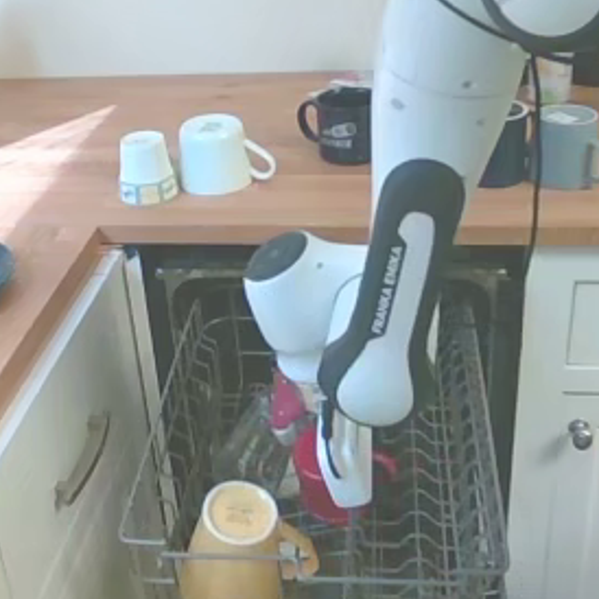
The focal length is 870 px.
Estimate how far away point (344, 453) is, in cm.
82.5
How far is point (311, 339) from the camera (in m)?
0.817
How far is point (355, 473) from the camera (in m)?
0.830
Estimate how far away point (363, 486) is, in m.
0.842
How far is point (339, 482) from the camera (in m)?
0.834
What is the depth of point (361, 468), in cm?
85.3
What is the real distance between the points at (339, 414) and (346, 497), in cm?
7.8
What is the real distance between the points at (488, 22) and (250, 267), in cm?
33.5
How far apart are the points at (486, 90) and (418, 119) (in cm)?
5.3
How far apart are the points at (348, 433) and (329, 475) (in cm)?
4.3
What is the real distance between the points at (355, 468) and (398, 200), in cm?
31.6
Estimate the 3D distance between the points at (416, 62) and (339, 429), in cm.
39.1
